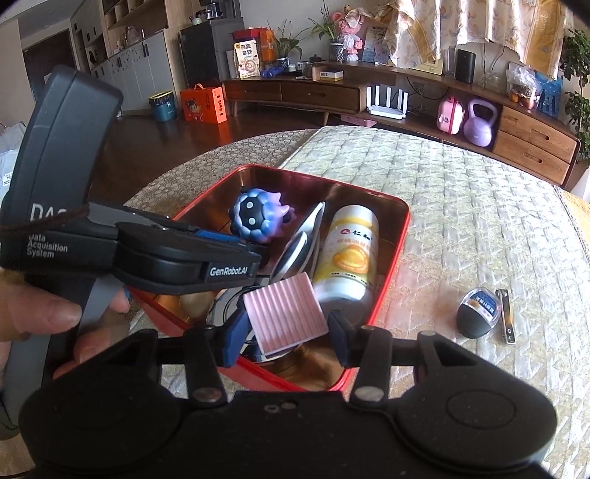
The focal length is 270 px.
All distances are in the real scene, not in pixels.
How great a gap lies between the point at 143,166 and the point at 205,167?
1.554 m

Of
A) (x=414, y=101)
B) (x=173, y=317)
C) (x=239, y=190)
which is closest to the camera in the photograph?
(x=173, y=317)

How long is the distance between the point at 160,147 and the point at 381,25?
1.805 meters

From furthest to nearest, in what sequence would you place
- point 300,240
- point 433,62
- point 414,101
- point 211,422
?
point 414,101 → point 433,62 → point 300,240 → point 211,422

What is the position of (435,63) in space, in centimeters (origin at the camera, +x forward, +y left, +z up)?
(118.1, -87.1, 112.6)

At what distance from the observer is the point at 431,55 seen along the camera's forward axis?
1.139m

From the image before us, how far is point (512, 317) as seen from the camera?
7.51 inches

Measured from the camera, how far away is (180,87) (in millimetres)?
2219

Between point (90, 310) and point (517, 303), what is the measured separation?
340 millimetres

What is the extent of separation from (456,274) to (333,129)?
0.360 metres

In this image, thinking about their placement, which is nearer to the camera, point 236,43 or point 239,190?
point 239,190

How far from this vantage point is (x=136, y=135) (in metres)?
2.185

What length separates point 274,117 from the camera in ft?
6.294

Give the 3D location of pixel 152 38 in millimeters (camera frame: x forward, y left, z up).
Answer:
(1883, 1389, 2150)

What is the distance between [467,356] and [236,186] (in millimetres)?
267

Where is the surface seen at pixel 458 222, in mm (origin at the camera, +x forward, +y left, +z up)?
(289, -206, 35)

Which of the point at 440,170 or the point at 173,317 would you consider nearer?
the point at 173,317

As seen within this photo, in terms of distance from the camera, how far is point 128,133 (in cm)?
231.4

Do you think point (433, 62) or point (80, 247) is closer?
point (80, 247)

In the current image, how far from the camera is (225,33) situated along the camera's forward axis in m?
1.644

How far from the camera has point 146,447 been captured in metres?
0.037

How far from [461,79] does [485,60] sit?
247mm

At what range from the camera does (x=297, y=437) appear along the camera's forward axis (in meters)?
0.044
